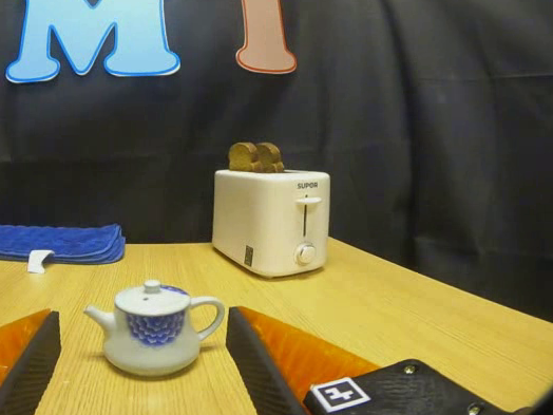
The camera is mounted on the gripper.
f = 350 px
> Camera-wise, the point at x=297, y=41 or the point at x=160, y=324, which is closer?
point at x=160, y=324
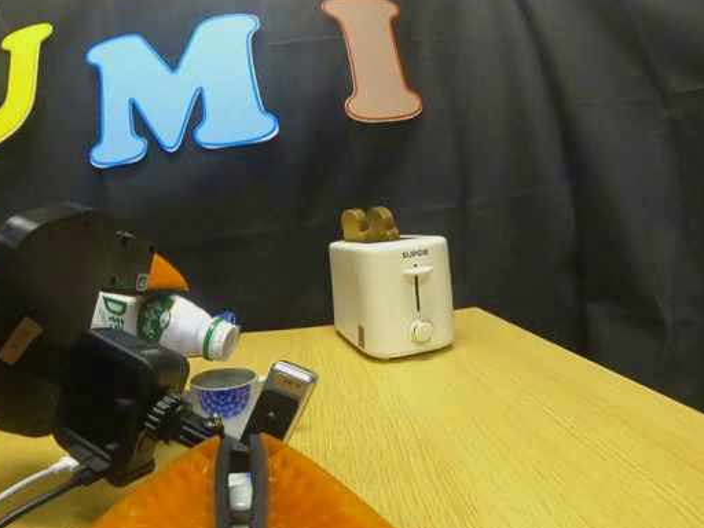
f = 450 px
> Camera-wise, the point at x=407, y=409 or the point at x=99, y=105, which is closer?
point at x=407, y=409
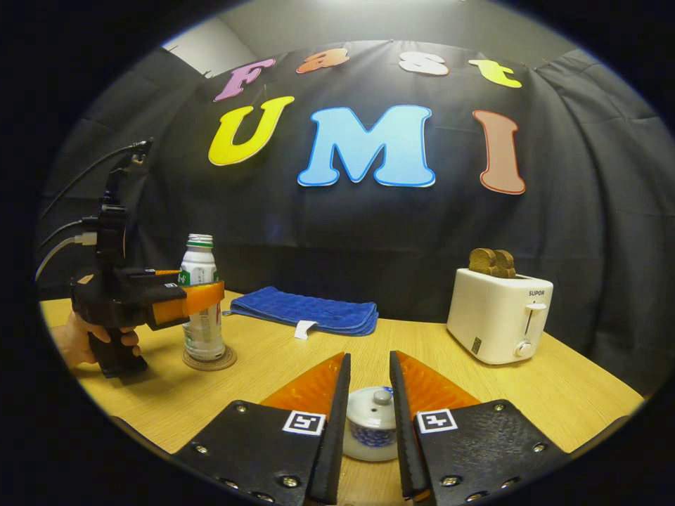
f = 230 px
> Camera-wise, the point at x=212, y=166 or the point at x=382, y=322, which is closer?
point at x=382, y=322
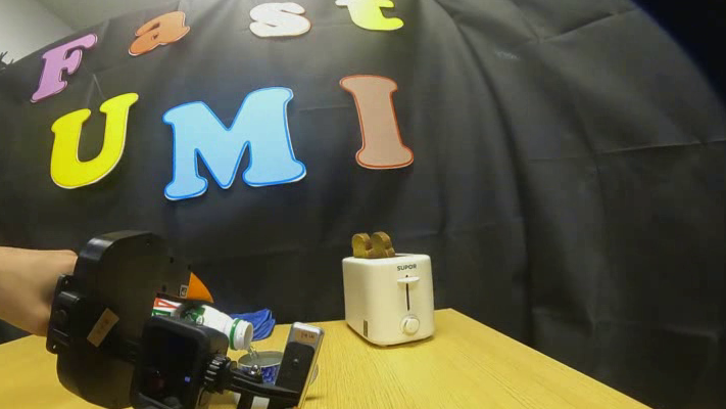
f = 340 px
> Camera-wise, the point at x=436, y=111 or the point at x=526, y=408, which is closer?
point at x=526, y=408
